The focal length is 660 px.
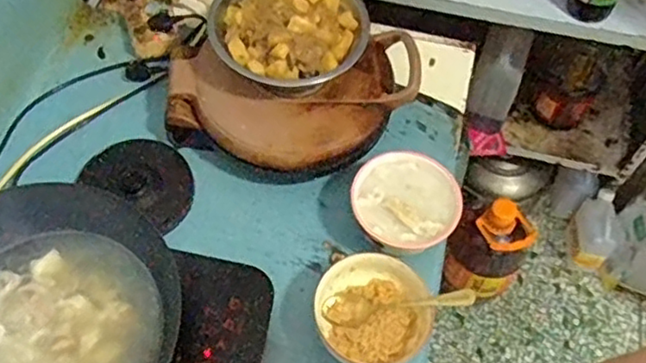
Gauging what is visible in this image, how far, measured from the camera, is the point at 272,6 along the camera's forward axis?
849 millimetres

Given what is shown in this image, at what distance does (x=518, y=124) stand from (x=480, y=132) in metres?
0.080

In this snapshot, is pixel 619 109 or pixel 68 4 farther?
pixel 619 109

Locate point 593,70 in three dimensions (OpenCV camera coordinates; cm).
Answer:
(51.8, -21.3, 128.3)

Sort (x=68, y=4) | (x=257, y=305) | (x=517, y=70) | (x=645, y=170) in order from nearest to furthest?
(x=257, y=305) < (x=68, y=4) < (x=517, y=70) < (x=645, y=170)

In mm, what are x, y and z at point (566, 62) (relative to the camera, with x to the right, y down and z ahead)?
(467, -229, 1286)

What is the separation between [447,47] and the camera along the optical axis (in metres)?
1.039

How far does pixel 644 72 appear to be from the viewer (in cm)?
127.0

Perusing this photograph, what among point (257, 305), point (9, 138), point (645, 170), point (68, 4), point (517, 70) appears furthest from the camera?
point (645, 170)

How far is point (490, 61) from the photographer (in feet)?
3.934

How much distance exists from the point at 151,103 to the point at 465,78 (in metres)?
0.480

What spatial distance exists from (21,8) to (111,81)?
6.22 inches

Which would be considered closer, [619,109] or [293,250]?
[293,250]

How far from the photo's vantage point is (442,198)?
0.836 meters

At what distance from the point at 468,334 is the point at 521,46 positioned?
2.025ft

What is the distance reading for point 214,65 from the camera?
0.882m

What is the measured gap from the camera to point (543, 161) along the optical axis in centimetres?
139.9

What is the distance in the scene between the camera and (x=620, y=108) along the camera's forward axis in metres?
1.339

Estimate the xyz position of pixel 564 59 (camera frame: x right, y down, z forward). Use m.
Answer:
(0.462, -0.235, 1.281)

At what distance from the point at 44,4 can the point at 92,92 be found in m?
0.153

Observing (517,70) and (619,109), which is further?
(619,109)

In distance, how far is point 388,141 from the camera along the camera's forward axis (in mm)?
970

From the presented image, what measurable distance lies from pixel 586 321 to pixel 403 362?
2.713 ft
